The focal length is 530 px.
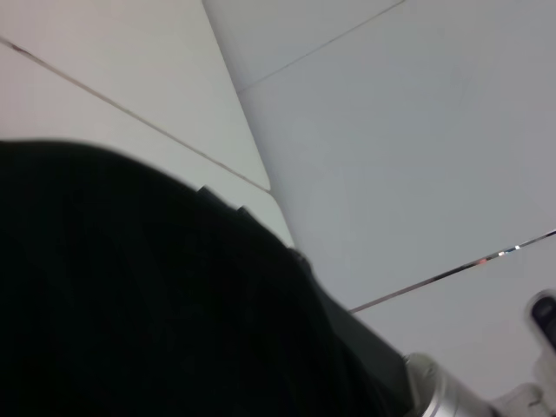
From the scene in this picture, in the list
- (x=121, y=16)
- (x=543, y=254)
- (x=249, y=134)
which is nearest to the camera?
(x=121, y=16)

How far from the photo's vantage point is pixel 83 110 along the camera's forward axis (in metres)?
0.364

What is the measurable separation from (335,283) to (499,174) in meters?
0.236

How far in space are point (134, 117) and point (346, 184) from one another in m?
0.335

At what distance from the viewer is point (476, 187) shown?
630 millimetres

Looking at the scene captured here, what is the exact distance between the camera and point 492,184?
623 mm

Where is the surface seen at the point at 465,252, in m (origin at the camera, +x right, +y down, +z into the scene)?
(0.227, 0.048, 0.626)

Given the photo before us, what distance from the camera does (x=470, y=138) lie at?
2.094ft

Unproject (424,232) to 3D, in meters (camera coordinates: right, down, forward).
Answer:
(0.185, 0.025, 0.645)

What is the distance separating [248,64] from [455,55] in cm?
27.9

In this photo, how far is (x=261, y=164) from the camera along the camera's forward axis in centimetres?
71.7

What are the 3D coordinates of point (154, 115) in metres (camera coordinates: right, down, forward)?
(-0.103, -0.083, 0.463)

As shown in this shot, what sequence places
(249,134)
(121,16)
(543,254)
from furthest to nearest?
(249,134), (543,254), (121,16)

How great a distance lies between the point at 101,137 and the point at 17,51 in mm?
73

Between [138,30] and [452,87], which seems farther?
[452,87]

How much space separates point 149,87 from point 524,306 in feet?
1.514

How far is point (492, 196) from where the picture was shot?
62.1 cm

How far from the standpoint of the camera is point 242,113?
733 millimetres

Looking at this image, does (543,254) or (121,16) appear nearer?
(121,16)

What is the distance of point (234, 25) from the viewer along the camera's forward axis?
0.767m

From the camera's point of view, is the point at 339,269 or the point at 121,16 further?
the point at 339,269

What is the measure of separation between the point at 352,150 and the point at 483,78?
176 mm

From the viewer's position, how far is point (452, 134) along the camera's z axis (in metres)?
0.646
